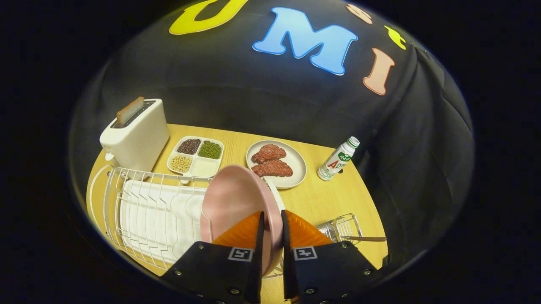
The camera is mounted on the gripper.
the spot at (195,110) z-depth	0.445 m
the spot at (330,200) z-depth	0.417 m
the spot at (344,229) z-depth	0.333 m
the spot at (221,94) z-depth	0.423 m
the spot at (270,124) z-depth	0.562 m
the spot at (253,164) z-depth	0.420 m
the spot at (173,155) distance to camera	0.341 m
